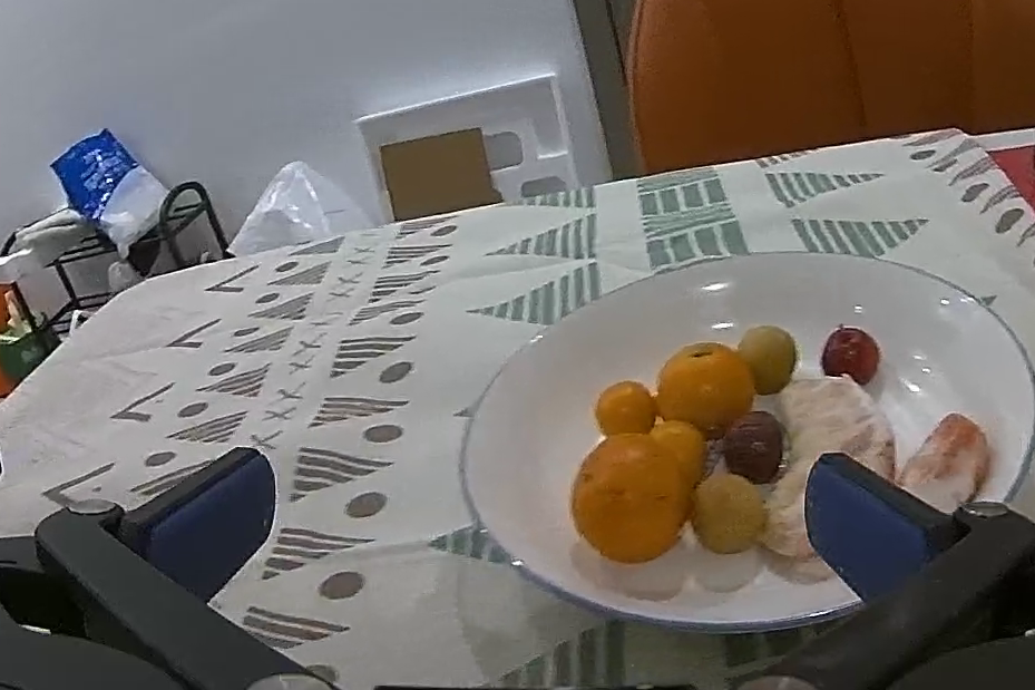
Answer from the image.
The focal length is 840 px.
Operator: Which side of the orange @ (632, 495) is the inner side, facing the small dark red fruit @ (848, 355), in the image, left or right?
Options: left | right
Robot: right
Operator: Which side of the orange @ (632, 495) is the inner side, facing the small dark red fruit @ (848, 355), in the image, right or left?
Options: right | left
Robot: right
